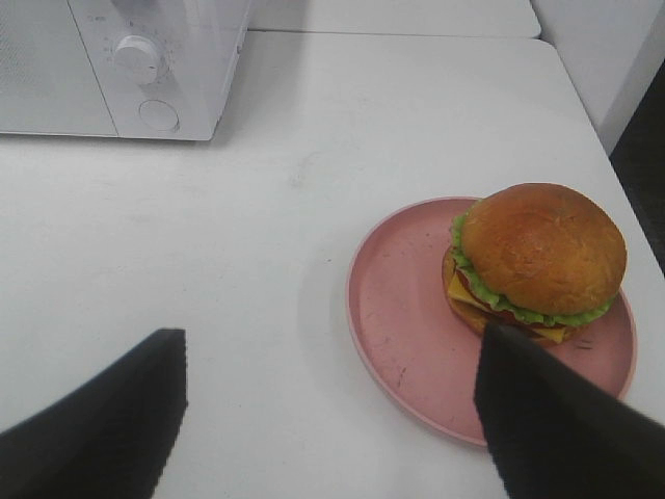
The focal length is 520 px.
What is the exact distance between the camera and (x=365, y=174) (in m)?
0.516

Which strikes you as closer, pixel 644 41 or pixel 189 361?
pixel 189 361

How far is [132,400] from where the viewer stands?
8.9 centimetres

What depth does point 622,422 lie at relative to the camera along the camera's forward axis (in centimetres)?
7.8

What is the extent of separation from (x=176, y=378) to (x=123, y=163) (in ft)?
1.494

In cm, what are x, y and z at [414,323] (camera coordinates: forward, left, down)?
(39.3, -6.2, 7.2)

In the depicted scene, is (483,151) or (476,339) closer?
(476,339)

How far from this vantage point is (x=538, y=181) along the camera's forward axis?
0.511 m

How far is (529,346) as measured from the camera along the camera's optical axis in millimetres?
105

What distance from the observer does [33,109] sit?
0.502m

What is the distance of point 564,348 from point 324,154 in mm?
287

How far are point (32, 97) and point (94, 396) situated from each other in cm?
49.6

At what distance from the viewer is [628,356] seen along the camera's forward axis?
1.172 feet

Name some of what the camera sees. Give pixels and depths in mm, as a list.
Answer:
- pink plate (406, 322): 393 mm
- burger (539, 261): 319 mm

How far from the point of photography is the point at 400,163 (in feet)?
1.727

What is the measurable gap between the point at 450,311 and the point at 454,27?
0.468 meters

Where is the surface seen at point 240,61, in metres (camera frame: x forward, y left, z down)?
(0.649, 0.115, -0.208)

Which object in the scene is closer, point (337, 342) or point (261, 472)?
point (261, 472)
